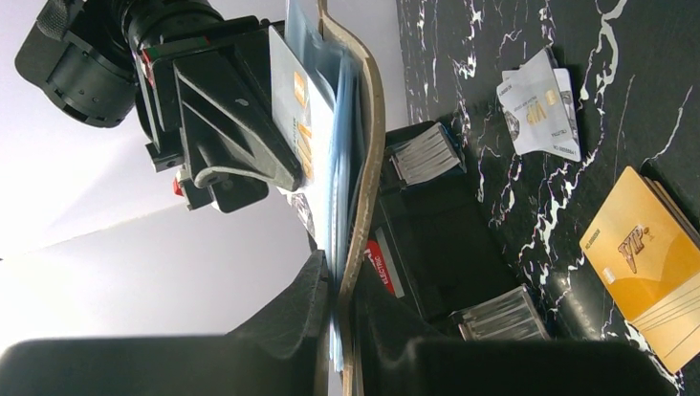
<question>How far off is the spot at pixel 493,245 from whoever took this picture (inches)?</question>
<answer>18.1</answer>
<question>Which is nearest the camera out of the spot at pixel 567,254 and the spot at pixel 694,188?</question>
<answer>spot at pixel 694,188</answer>
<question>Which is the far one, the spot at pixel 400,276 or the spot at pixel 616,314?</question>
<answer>spot at pixel 400,276</answer>
